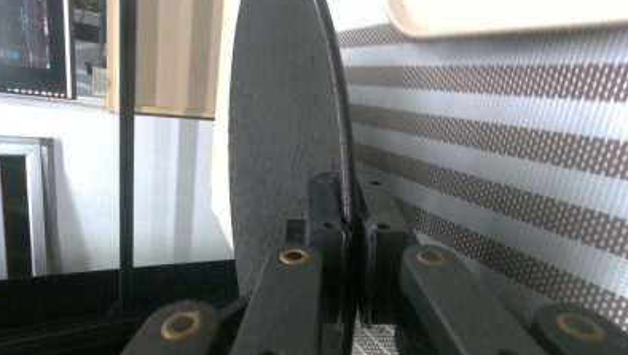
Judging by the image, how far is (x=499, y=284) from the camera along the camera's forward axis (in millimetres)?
138

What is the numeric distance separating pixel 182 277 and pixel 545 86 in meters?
1.405

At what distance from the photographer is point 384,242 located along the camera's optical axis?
77mm

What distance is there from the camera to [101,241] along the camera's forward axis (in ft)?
4.366

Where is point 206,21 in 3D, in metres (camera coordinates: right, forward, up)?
(-0.428, 1.371, 0.621)

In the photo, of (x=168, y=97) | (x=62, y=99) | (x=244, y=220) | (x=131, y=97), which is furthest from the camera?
(x=62, y=99)

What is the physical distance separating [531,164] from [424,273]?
0.088 metres

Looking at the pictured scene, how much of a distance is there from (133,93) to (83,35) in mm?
816

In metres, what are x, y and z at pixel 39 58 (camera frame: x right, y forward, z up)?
(-1.170, 1.448, 0.509)

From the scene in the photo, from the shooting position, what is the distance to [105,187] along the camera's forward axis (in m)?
1.295

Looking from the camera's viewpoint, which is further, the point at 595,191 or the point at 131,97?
the point at 131,97

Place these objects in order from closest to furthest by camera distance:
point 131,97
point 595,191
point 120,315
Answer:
point 595,191 < point 131,97 < point 120,315

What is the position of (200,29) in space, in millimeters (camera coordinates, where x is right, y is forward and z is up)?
(-452, 1367, 588)

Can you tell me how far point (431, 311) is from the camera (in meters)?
0.059

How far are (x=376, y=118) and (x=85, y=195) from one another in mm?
1392

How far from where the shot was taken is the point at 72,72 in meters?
1.512

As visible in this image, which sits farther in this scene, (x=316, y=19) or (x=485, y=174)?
(x=485, y=174)

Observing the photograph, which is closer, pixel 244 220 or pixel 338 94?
pixel 338 94

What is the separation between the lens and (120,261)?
114.4 cm

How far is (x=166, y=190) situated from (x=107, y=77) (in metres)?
0.475

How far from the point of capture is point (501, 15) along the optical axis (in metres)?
0.136

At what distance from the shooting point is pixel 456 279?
0.065 metres

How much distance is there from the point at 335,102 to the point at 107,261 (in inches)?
61.38
